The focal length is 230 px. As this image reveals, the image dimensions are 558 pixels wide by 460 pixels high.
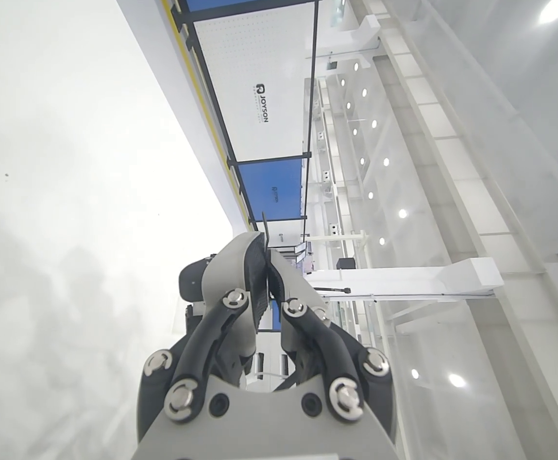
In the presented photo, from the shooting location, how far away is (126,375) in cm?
26.3

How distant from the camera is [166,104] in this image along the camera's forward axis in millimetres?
423

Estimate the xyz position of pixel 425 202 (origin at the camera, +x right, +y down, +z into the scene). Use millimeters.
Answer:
(3078, -560, 4839)

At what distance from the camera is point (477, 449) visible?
125.01 inches

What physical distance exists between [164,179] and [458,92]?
6.302m

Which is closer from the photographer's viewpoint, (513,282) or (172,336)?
(172,336)

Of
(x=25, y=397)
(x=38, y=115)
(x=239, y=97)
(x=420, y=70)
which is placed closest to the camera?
(x=25, y=397)

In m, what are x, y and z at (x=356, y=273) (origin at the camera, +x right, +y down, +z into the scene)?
(1.422, 0.814, 4.010)

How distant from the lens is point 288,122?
7.627 feet

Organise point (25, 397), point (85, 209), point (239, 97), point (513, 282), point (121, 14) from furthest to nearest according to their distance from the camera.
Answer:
1. point (513, 282)
2. point (239, 97)
3. point (121, 14)
4. point (85, 209)
5. point (25, 397)

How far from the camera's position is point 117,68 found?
0.990 ft

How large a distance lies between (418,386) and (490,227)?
3.576 m

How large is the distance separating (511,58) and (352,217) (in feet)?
13.038

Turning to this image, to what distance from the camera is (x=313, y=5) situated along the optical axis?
167.4cm

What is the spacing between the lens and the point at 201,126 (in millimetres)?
2050

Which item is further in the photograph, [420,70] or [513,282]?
[420,70]

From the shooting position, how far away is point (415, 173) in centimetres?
493.8

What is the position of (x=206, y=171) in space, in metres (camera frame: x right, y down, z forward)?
(-0.704, -0.558, 2.098)

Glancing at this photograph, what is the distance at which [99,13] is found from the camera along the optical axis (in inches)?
10.97

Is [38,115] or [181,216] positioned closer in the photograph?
[38,115]

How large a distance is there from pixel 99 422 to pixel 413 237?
18.514ft

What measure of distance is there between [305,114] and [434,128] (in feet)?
12.667

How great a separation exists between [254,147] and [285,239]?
1736mm
